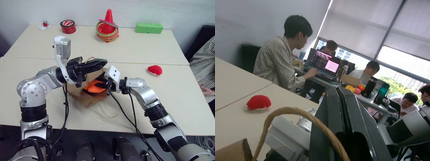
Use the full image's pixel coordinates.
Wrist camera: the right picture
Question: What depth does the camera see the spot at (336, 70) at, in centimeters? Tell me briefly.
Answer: The camera is separated from the spot at (336, 70) by 140.7cm.

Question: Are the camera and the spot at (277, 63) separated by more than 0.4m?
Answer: yes

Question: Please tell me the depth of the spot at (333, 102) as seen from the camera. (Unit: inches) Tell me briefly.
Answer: The estimated depth of the spot at (333, 102) from the camera is 2.7in.

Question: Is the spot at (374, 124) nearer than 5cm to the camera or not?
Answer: no

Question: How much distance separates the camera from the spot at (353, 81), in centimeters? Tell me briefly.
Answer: The depth of the spot at (353, 81) is 136.6cm.

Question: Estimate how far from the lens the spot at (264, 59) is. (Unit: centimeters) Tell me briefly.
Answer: The camera sees the spot at (264, 59) at a depth of 92.5cm.

